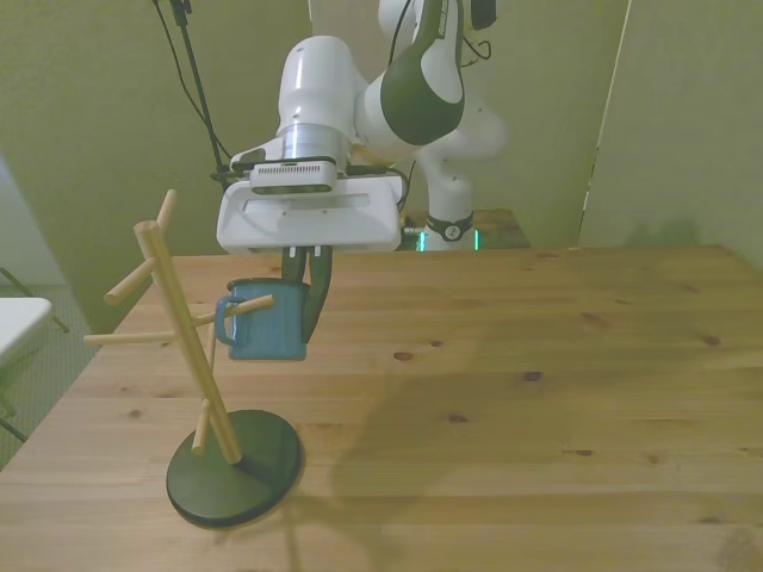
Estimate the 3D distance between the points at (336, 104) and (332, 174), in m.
0.08
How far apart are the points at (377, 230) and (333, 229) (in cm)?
4.7
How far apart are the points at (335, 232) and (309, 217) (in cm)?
3.4
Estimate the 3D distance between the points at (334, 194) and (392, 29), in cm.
31.5
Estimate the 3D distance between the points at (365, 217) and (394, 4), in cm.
34.3
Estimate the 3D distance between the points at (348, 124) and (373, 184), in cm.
9.2
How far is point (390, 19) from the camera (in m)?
0.66
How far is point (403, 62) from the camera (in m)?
0.49
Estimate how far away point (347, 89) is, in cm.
53.5
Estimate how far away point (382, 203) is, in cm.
49.5
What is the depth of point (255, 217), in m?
0.51
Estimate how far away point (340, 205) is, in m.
0.50
